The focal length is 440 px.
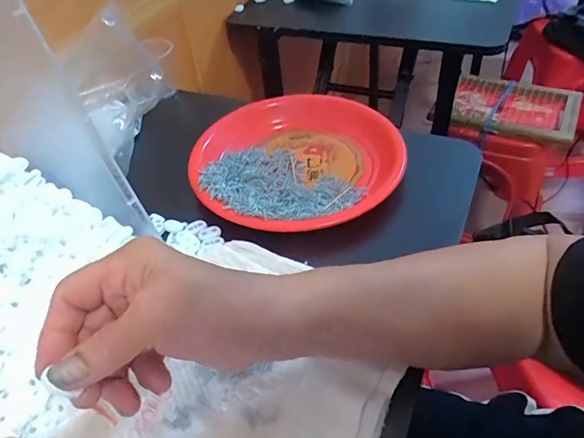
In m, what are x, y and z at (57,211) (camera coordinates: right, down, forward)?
(-0.202, -0.006, 0.380)

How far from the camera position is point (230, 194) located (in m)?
0.45

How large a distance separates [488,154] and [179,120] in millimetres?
713

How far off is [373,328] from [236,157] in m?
0.31

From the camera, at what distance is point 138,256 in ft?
0.77

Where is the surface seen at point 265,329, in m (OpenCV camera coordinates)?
(-0.014, 0.059, 0.234)

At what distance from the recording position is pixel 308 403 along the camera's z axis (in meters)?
0.30

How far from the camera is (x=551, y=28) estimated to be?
1203 millimetres

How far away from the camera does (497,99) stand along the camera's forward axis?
1.11 metres

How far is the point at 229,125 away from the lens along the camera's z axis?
20.93 inches

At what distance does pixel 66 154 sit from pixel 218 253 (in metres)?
0.16

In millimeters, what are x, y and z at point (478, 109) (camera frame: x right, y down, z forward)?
(470, -276, 1109)

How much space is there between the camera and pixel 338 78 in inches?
69.83

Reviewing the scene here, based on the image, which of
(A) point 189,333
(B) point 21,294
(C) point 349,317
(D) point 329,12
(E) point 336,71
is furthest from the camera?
(E) point 336,71

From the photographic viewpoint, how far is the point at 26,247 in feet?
1.16

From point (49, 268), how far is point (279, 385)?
20.5cm

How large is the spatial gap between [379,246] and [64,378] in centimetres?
50.3

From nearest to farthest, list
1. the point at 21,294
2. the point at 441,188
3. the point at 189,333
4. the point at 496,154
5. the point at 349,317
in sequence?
the point at 189,333, the point at 349,317, the point at 21,294, the point at 441,188, the point at 496,154

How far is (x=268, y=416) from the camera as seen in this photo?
0.978 feet

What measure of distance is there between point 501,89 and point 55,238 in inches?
43.86

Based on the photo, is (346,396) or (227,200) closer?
(346,396)

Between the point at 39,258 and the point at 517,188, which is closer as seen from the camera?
the point at 39,258

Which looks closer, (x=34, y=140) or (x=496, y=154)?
(x=34, y=140)
